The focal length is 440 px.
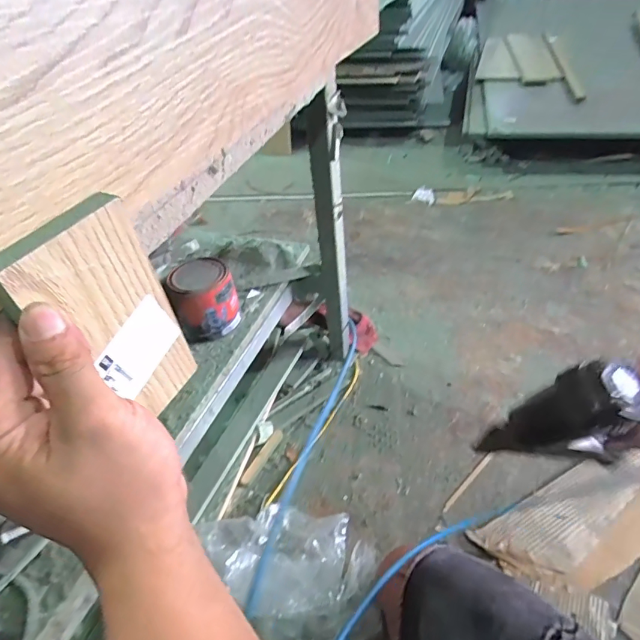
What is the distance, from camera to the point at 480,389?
3.441 feet

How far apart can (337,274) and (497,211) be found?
1.003 meters

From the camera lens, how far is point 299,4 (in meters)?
0.361

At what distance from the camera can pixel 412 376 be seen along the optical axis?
1.094 meters

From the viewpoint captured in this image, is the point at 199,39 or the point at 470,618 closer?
the point at 199,39

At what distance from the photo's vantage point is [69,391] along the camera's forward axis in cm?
18.7

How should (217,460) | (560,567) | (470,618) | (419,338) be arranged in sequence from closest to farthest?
(470,618) → (560,567) → (217,460) → (419,338)

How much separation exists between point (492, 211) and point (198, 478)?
1391mm

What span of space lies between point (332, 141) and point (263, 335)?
0.382 m

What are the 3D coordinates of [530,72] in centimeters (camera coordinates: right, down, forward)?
(101.9, -119.7, 212.6)

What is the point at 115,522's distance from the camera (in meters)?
0.187

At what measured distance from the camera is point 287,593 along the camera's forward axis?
677 mm

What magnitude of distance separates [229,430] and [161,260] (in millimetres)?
401

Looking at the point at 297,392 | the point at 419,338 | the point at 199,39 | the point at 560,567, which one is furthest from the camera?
the point at 419,338

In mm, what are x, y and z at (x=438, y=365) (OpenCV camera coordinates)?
(301, 116, 1113)

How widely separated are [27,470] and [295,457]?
826 millimetres

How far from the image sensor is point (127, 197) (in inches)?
9.86

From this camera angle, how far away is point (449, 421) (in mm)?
991

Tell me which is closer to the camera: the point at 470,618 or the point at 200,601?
the point at 200,601

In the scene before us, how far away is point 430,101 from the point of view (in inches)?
80.62

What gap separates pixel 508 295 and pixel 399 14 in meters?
1.228

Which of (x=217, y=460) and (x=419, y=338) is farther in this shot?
(x=419, y=338)

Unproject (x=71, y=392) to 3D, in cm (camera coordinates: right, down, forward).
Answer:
(-10.6, 3.1, 18.7)
